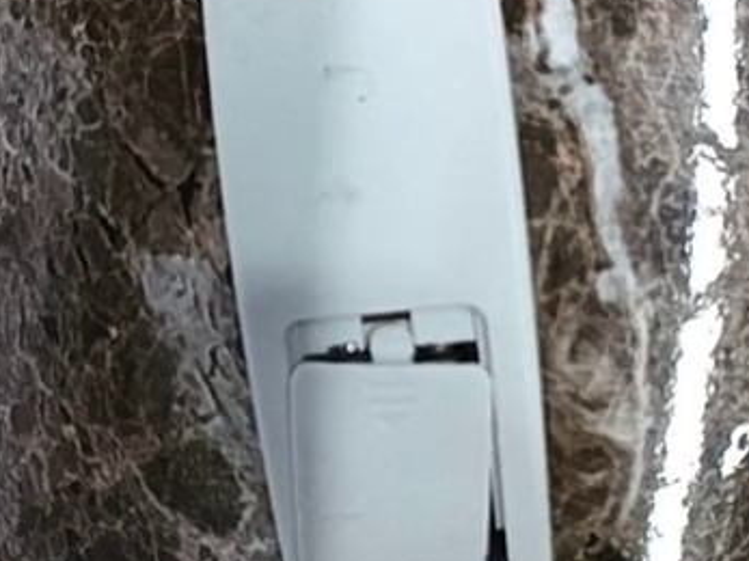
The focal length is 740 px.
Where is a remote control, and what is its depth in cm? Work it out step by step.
Position in the image: (361, 115)
Edges: (230, 249), (524, 214)
Apparent size = sqrt((524 - 230)^2 + (249 - 214)^2) = 296 px
Physical size: about 3.4 cm
Depth = focal length * physical size / apparent size = 740 * 3.4 / 296 = 8.5 cm
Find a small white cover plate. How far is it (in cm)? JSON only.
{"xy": [389, 546], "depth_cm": 8.6}
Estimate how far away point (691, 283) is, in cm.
10.2
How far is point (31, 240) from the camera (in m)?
0.110
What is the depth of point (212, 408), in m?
0.110
